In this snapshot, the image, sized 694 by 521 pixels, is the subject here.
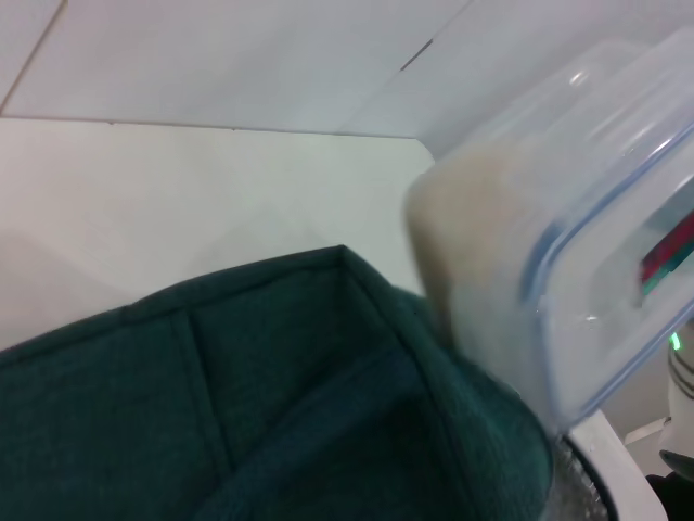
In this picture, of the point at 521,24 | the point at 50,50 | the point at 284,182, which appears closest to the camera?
the point at 50,50

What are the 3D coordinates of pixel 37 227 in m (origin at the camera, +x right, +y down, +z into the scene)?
(-0.185, -0.022, 0.407)

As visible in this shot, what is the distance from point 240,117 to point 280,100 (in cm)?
4.0

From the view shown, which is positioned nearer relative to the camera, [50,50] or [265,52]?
[50,50]

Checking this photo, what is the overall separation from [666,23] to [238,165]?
769 millimetres

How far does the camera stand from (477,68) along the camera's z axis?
30.73 inches

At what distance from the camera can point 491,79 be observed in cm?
83.8

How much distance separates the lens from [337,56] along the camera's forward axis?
1.925ft

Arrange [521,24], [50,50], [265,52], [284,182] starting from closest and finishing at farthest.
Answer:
[50,50] → [265,52] → [284,182] → [521,24]

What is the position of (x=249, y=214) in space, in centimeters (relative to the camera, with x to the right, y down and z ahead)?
(-7.7, -4.2, 56.0)

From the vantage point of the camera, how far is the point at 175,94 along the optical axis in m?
0.511

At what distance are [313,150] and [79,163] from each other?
28.1 centimetres

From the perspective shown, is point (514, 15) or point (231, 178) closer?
point (231, 178)

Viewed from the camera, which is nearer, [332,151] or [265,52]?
[265,52]

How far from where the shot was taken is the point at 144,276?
44.6cm

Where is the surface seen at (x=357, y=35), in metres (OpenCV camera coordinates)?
(0.015, -0.196, 0.569)

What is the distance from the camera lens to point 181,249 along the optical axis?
19.01 inches

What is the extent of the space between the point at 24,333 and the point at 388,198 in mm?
462

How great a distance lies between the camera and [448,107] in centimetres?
85.0

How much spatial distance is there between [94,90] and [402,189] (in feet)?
1.352

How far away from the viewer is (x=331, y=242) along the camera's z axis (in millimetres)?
625

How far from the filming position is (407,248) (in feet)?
2.370

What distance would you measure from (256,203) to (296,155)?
10.7 centimetres
